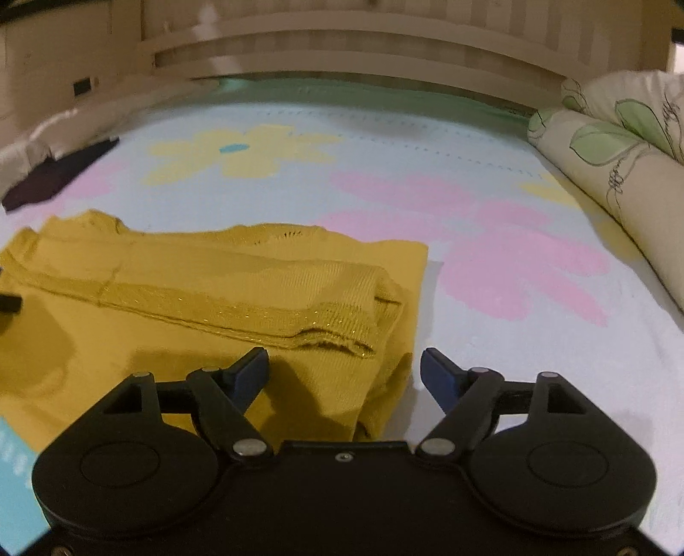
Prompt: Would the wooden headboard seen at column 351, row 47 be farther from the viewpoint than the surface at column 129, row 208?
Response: yep

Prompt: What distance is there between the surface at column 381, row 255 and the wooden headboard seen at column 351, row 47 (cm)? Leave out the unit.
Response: 84.9

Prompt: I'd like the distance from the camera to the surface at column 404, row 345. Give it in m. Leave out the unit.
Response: 0.166

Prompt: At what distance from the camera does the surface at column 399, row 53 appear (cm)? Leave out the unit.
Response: 72.9

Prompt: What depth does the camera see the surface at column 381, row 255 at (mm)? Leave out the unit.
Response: 216

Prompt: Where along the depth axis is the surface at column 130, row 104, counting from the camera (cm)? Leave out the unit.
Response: 60.5

